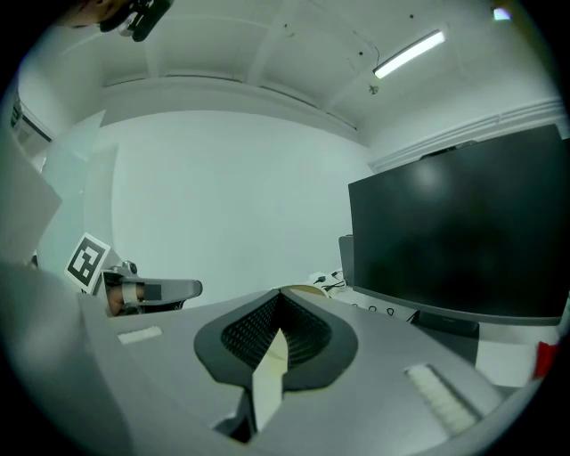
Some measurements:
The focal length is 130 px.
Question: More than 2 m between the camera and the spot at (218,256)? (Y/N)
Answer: N

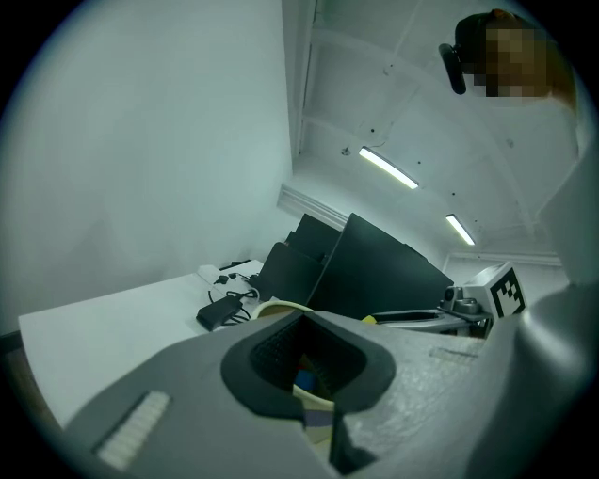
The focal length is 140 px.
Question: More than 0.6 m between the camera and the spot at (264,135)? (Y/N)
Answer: Y

